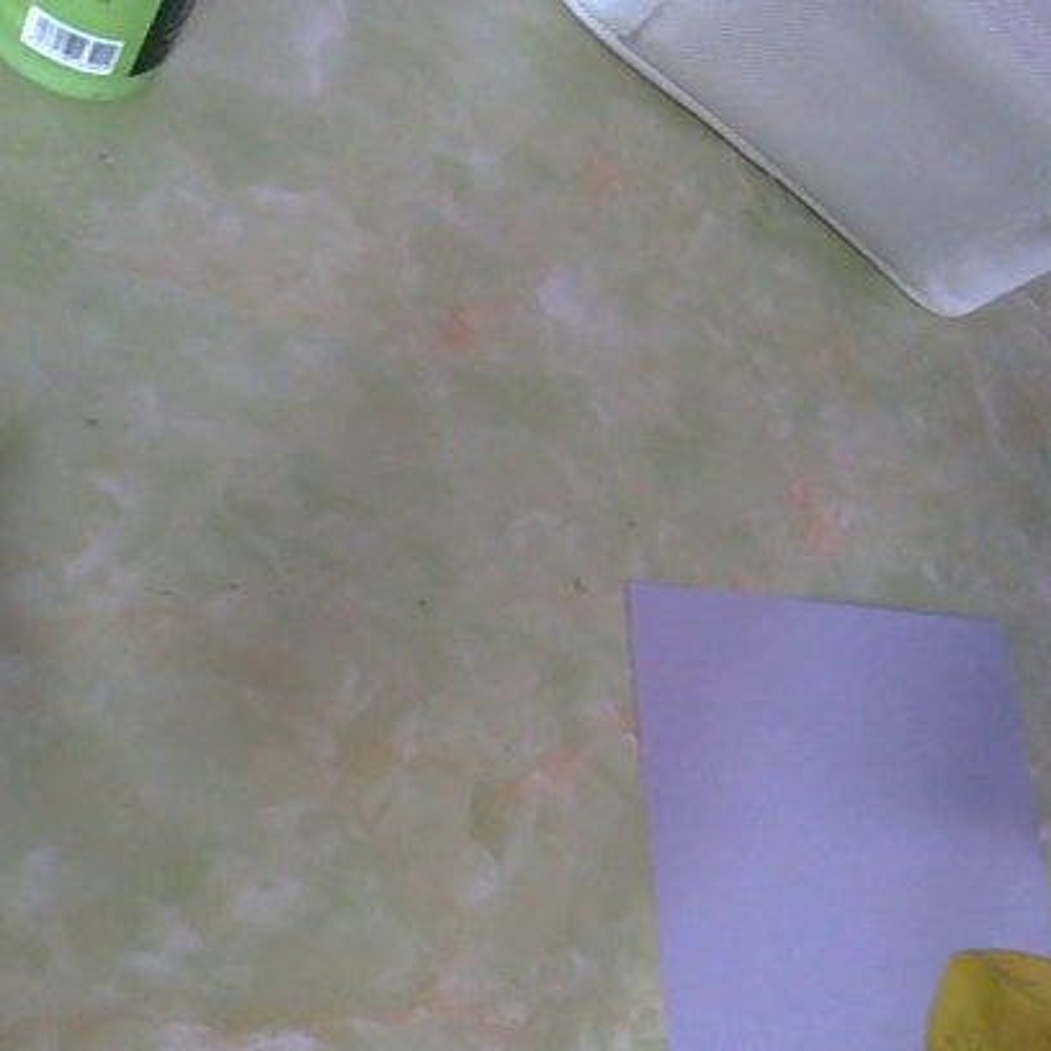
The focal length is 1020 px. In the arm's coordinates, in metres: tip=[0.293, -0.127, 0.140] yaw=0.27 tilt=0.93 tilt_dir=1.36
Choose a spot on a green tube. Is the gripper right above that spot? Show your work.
Green tube: pixel (83, 50)
Going straight down, the gripper lands at: (88, 917)
Gap right in the image: about -0.025 m
Gap up in the image: about 0.182 m
Image right, in the arm's axes = (cos(yaw), sin(yaw)) = (cos(0.27), sin(0.27)) = (0.964, 0.267)
Image up, in the arm's axes = (-sin(yaw), cos(yaw)) = (-0.267, 0.964)
Move = gap right * image right + gap up * image up = -0.025 * (0.964, 0.267) + 0.182 * (-0.267, 0.964) = (-0.073, 0.169) m
New position = tip + move = (0.293, -0.127) + (-0.073, 0.169) = (0.220, 0.042) m
Length of the move = sqrt((-0.073)^2 + 0.169^2) = 0.184 m
Lined up (within 0.02 m)? 0.184 >= 0.02, so no
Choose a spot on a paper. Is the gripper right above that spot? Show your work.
Paper: pixel (833, 748)
Going straight down, the gripper lands at: (88, 917)
Gap right in the image: about 0.233 m
Gap up in the image: about 0.055 m
Image right, in the arm's axes = (cos(yaw), sin(yaw)) = (cos(0.27), sin(0.27)) = (0.964, 0.267)
Image up, in the arm's axes = (-sin(yaw), cos(yaw)) = (-0.267, 0.964)
Move = gap right * image right + gap up * image up = 0.233 * (0.964, 0.267) + 0.055 * (-0.267, 0.964) = (0.210, 0.115) m
New position = tip + move = (0.293, -0.127) + (0.210, 0.115) = (0.503, -0.012) m
Length of the move = sqrt(0.210^2 + 0.115^2) = 0.239 m
Lined up (within 0.02 m)? 0.239 >= 0.02, so no
